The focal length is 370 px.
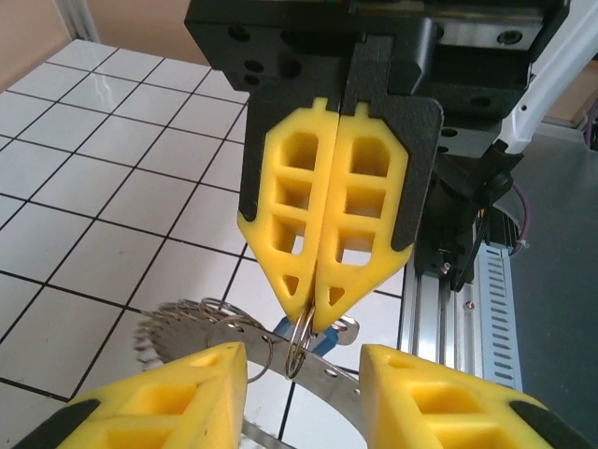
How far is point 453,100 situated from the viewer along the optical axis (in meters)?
0.12

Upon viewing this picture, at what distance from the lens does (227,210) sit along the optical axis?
1.640 ft

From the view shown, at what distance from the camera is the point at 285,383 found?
1.213ft

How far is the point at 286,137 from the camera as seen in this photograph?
0.10m

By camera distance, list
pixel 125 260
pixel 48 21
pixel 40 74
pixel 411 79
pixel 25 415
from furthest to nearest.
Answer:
pixel 48 21 > pixel 40 74 > pixel 125 260 > pixel 25 415 > pixel 411 79

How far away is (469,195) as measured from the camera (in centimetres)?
40.8

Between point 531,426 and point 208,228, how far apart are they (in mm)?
449

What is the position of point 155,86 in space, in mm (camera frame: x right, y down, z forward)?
(-255, -252, 662)

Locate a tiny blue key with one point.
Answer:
(324, 340)

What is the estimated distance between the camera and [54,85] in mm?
646

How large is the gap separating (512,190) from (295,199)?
55.0 centimetres

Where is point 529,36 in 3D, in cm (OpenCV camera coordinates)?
(6.3, -5.2, 9.9)

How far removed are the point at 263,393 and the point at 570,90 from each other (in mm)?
702

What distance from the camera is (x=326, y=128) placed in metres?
0.10

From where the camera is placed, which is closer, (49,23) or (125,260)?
(125,260)

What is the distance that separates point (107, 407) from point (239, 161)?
51.6 centimetres

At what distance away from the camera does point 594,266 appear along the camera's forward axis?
482mm

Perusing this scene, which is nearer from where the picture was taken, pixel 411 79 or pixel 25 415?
pixel 411 79
